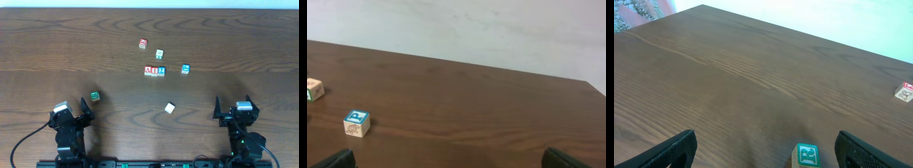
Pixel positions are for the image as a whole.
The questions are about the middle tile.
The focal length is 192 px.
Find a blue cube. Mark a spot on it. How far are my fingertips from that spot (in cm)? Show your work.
Where the fingertips would meet: at (445, 163), depth ≈ 9.5 cm
Blue cube: at (356, 123), depth ≈ 29.7 cm
Ahead = object depth − fingertip depth = 29.7 − 9.5 = 20.2 cm
Right of the fingertips ≈ -13.8 cm
Down from the fingertips ≈ 1.2 cm
Straight-line distance = √(ahead² + right² + down²) = √(20.2² + (-13.8)² + 1.2²) = 24.5 cm
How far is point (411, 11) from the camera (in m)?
0.571
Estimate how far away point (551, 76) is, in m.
0.664
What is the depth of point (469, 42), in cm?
61.7
